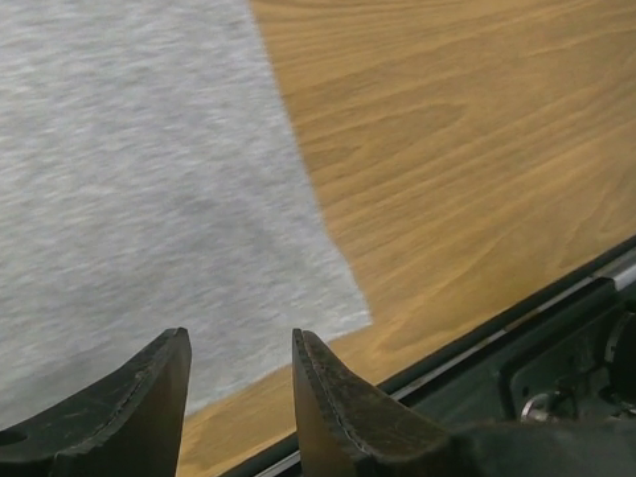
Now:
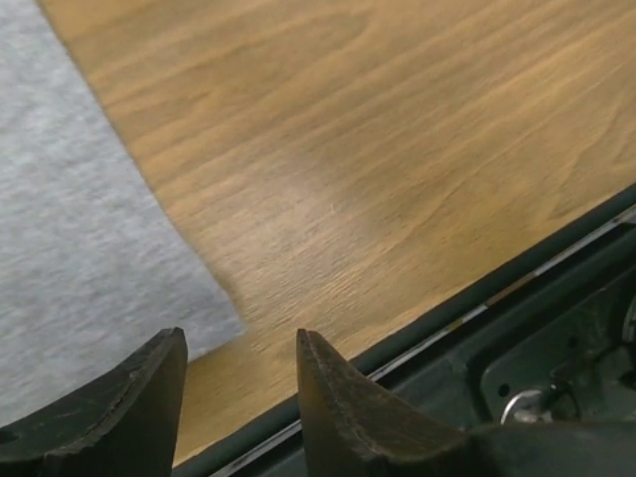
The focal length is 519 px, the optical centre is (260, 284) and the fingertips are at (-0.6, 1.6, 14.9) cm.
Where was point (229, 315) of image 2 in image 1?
[362, 309]
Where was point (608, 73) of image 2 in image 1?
[602, 167]
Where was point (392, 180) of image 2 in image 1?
[465, 224]
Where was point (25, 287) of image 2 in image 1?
[228, 271]
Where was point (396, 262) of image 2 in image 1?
[462, 285]
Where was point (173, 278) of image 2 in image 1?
[330, 276]
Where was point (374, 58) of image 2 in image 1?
[464, 138]
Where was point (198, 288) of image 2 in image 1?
[345, 286]
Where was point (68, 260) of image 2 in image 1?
[259, 254]
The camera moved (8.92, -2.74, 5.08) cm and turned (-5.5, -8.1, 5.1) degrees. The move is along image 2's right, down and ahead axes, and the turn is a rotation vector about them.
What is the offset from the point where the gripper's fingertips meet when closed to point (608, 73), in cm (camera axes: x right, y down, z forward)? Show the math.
Same point in image 1: (602, 167)
Lens distortion: small
With the camera's turn undone = (602, 167) rotated by (5.5, 8.1, -5.1) degrees = (716, 58)
Shift in x = 716 - 608 = 108 px
Pixels from centre = 716 - 260 = 456 px
Depth = (focal length · move right - pixels from centre · move ahead) / shift = (519 · 8.92 - 456 · 5.08) / 108 = (4629.48 - 2316.48) / 108 = 2313 / 108 = 21.4 cm
Right of the camera ≈ 14.6 cm
Down from the camera ≈ -8.9 cm
From the fingertips = (right, down, depth) - fingertips = (14.6, -8.9, 21.4) - (-0.6, 1.6, 14.9) = (15.2, -10.5, 6.5) cm
Between the fingers? no
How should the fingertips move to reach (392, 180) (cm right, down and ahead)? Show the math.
Same point in image 1: (465, 224)
Lens distortion: small
With the camera's turn undone = (465, 224) rotated by (5.5, 8.1, -5.1) degrees = (551, 143)
Shift in x = 551 - 392 = 159 px
Pixels from centre = 551 - 260 = 291 px
Depth = (focal length · move right - pixels from centre · move ahead) / shift = (519 · 8.92 - 291 · 5.08) / 159 = (4629.48 - 1478.28) / 159 = 3151.2 / 159 = 19.8 cm
Right of the camera = (x - centre x) · depth / focal length = (392 - 260) · 19.8 / 519 = 5.0 cm
Down from the camera = (y - centre y) · depth / focal length = (180 - 284) · 19.8 / 519 = -4.0 cm
From the fingertips = (right, down, depth) - fingertips = (5.0, -4.0, 19.8) - (-0.6, 1.6, 14.9) = (5.6, -5.6, 4.9) cm
Between the fingers? no
